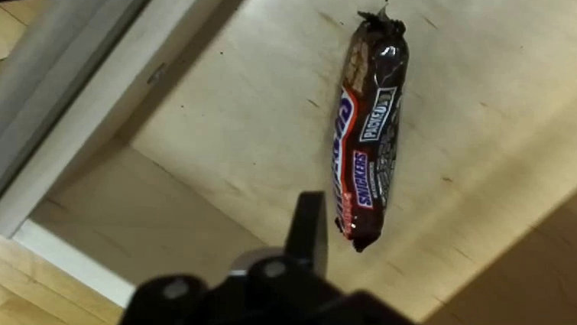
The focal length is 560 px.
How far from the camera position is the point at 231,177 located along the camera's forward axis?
0.330 m

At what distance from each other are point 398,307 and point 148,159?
0.175 m

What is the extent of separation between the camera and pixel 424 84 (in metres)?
0.292

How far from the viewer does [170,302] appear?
10.9 centimetres

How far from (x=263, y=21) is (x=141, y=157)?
10.4 cm

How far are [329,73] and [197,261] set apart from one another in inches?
4.66

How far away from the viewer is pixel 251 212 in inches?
13.25

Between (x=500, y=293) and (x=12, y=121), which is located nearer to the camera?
(x=12, y=121)

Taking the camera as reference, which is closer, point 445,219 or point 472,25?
point 472,25

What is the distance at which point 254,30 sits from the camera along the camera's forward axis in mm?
296

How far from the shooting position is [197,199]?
1.098 feet

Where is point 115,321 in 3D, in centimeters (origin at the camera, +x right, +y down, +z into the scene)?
(-36.8, 34.3, 128.6)

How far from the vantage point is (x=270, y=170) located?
12.78 inches

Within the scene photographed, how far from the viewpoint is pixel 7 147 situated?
0.224 meters

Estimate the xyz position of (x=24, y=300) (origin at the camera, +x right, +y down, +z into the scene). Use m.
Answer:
(-0.555, 0.294, 1.300)

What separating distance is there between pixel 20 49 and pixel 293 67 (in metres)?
0.132

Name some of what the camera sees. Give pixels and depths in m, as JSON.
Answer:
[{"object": "open wooden drawer", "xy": [526, 31], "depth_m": 0.275}]

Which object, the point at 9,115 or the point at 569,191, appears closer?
the point at 9,115
